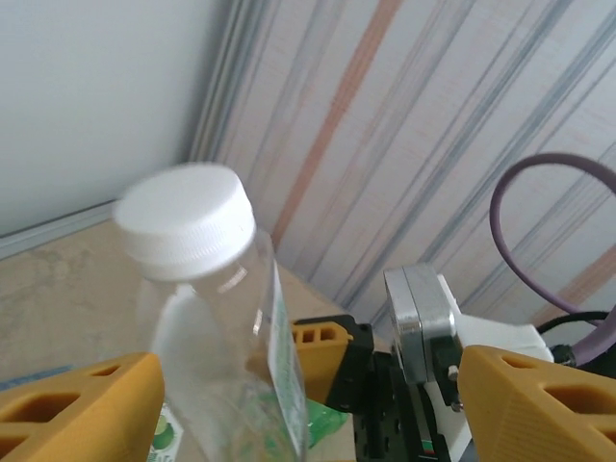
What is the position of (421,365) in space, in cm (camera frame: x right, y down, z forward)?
(4.9, 5.7, 15.5)

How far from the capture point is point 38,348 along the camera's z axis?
48.6 centimetres

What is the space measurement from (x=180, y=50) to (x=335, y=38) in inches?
12.15

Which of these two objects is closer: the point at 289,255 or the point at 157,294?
the point at 157,294

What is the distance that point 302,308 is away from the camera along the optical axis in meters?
0.742

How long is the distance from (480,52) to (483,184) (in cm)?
21.0

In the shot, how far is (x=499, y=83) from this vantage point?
581 mm

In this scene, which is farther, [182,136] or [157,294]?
[182,136]

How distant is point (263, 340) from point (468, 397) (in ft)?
0.215

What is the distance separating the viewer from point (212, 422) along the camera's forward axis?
132 millimetres

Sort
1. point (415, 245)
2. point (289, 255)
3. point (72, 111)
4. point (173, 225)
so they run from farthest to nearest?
point (289, 255) → point (415, 245) → point (72, 111) → point (173, 225)

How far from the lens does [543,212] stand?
604mm

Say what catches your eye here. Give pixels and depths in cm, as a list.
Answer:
- bottle (207, 289): 11.4 cm

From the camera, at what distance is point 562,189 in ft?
1.906

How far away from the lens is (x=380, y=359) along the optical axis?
0.762 feet

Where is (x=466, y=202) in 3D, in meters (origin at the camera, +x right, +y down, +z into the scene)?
(0.288, -0.046, 0.663)

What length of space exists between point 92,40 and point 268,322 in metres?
0.641

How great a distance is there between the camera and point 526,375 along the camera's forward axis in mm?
73
